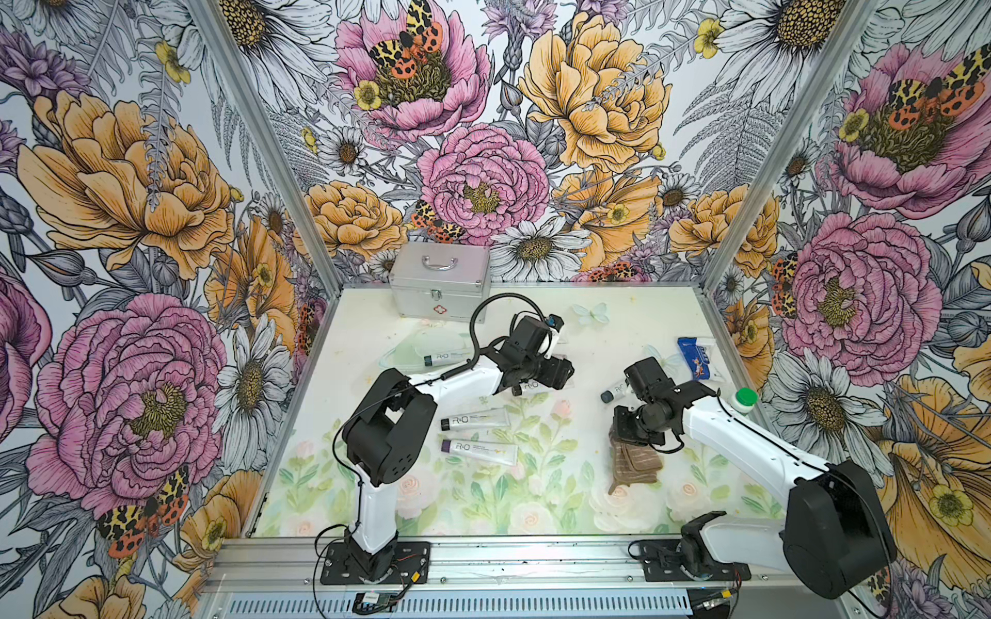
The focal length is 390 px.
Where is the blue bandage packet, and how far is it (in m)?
(698, 359), 1.021 m
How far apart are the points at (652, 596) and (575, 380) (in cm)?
47.1
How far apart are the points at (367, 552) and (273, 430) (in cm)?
49.1
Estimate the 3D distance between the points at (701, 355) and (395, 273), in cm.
83.7
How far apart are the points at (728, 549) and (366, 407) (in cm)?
58.5
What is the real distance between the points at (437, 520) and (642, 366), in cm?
51.8
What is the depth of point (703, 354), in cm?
102.8
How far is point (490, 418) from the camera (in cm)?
95.0
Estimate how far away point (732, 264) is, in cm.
116.3
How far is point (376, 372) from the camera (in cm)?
104.3
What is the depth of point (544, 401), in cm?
97.9
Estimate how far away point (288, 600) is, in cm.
72.0
